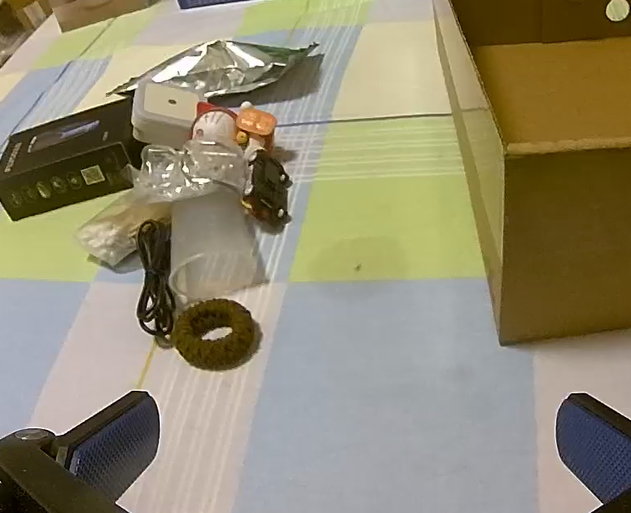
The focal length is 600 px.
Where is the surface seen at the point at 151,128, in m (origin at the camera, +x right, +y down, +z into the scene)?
(-0.132, -0.102, 0.470)

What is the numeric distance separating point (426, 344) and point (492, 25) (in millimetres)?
331

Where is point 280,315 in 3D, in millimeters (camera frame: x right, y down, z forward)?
(-21, 35, 360)

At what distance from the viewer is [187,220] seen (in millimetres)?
400

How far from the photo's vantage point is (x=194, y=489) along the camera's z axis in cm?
29.0

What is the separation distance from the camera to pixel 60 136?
48.1 centimetres

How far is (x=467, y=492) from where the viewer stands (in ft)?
0.865

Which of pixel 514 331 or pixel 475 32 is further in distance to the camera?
pixel 475 32

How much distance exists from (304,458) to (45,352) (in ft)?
0.639

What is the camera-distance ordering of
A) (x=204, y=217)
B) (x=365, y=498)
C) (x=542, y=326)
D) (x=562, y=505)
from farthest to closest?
1. (x=204, y=217)
2. (x=542, y=326)
3. (x=365, y=498)
4. (x=562, y=505)

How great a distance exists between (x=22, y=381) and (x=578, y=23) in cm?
54.1

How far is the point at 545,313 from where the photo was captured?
0.291 meters

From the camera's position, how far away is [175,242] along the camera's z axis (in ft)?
1.305

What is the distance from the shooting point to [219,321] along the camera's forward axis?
35.9 cm

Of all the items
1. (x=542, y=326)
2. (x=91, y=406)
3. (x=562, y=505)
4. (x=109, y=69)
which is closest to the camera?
(x=562, y=505)

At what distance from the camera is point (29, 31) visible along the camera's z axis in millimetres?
1198

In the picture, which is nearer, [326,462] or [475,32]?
[326,462]

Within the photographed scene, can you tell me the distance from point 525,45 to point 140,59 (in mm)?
408

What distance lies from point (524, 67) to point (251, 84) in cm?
23.8

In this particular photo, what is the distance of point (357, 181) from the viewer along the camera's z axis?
431 millimetres

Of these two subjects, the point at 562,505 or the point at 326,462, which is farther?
the point at 326,462

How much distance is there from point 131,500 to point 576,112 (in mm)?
411

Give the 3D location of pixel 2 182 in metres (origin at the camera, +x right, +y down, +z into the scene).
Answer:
(-0.260, -0.060, 0.457)
